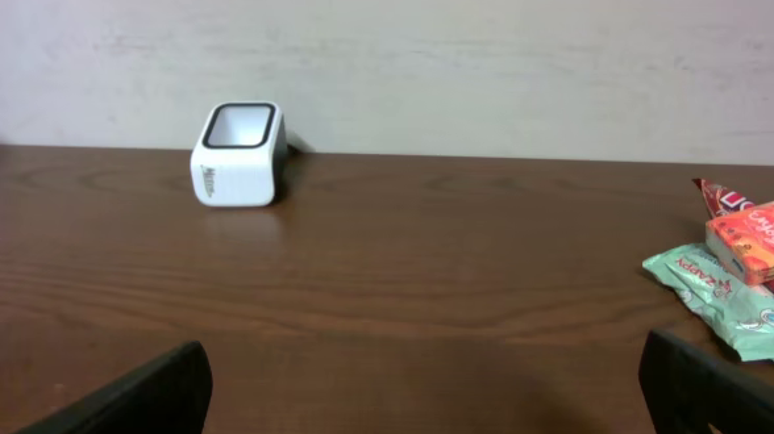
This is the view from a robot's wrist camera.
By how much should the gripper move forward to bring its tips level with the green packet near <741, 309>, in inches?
That'd be 7.4 in.
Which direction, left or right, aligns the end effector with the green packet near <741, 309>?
Going by the photo, right.
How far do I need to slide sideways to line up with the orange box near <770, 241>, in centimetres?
26.5 cm to the right, roughly.
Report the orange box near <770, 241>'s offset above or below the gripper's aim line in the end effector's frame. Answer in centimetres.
The up/down offset of the orange box near <770, 241> from the tool axis, in the gripper frame, is 7.6 cm down.
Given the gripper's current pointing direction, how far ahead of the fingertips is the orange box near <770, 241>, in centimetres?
Approximately 21.4 cm.
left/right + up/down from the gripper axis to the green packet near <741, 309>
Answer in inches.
The gripper should go 9.4 in to the right and 4.7 in down.
